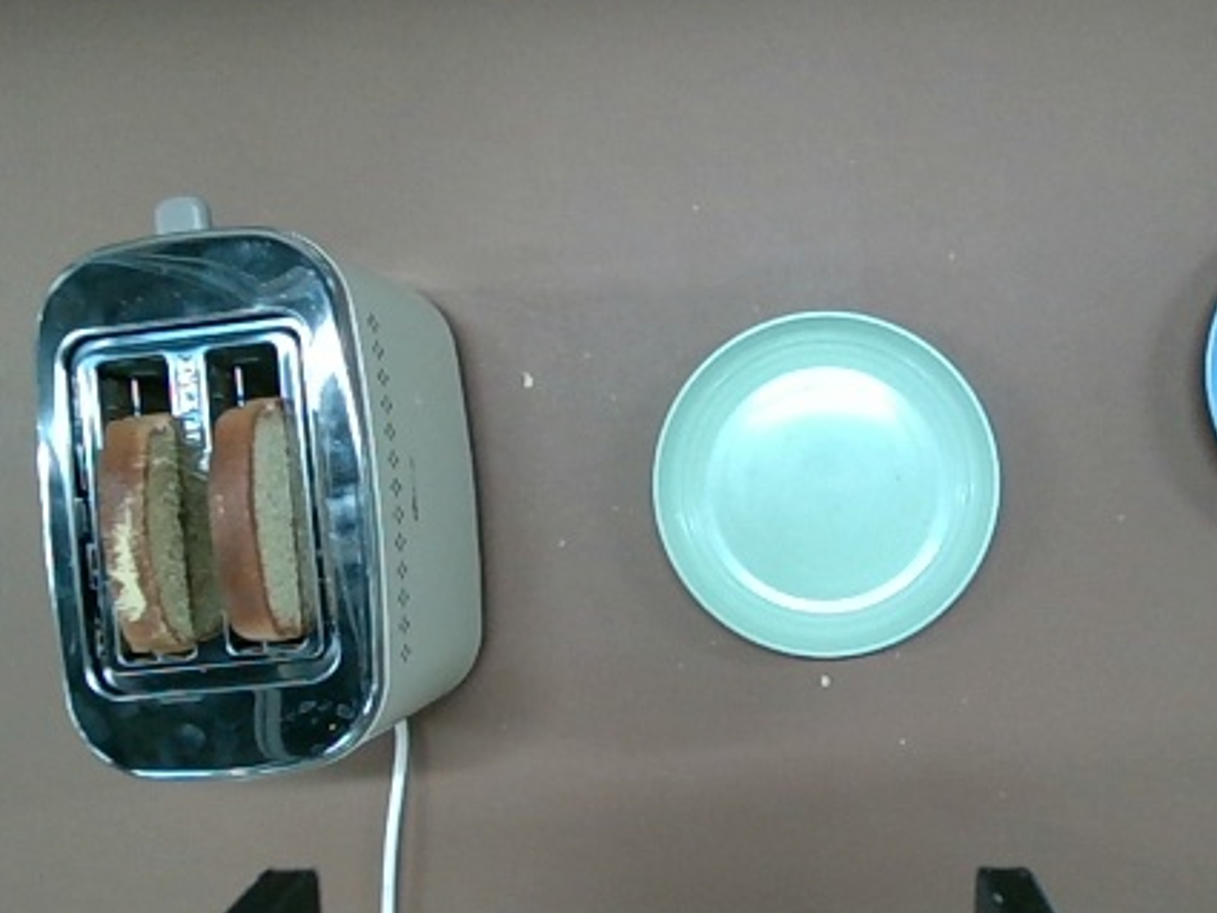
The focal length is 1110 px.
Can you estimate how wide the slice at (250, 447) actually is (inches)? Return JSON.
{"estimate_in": 1.4}
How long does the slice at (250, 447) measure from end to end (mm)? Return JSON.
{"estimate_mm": 101}
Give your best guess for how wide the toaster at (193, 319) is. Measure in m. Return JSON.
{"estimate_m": 0.216}
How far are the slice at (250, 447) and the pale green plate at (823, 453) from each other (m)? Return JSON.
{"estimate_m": 0.319}
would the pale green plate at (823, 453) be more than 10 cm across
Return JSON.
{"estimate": true}
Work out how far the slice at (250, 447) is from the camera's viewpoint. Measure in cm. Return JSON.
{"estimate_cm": 46.2}
